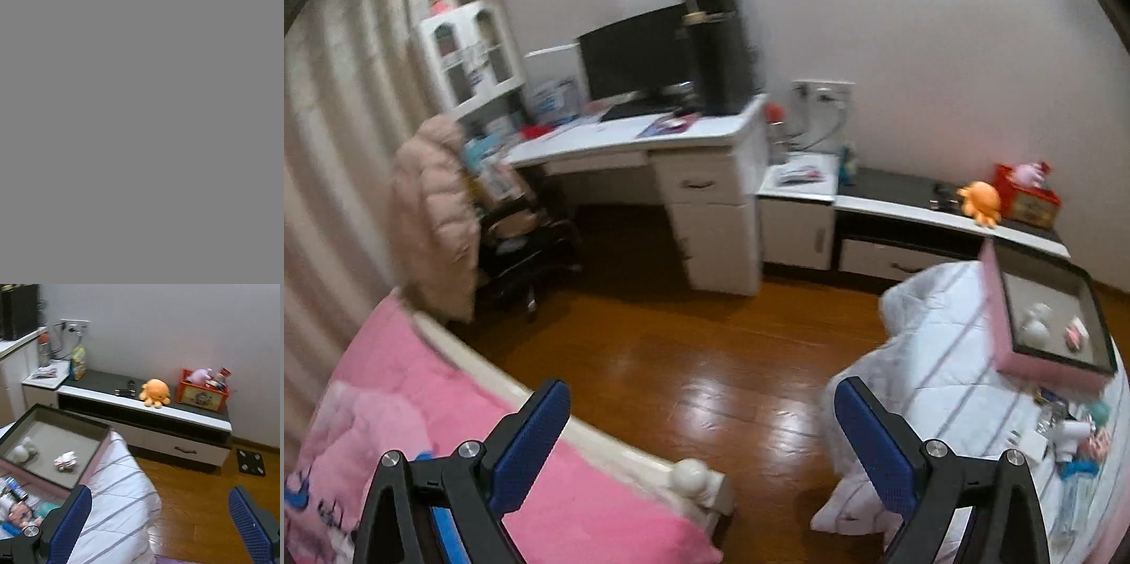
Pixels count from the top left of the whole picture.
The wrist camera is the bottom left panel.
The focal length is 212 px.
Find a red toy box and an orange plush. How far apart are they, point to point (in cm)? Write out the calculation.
Red toy box: at (202, 396), depth ≈ 135.5 cm
Orange plush: at (155, 392), depth ≈ 129.5 cm
Offset in the image plane ≈ 31.0 cm
Depth offset = 135.5 − 129.5 = 6.0 cm
Total distance = √(offset in the image plane² + depth offset²) = √(31.0² + 6.0²) = 31.6 cm
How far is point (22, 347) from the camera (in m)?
1.141
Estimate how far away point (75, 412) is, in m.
1.368
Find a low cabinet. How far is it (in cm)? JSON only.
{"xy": [146, 411], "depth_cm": 129.4}
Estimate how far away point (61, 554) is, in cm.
7.2
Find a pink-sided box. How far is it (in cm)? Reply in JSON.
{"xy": [91, 469], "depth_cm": 50.0}
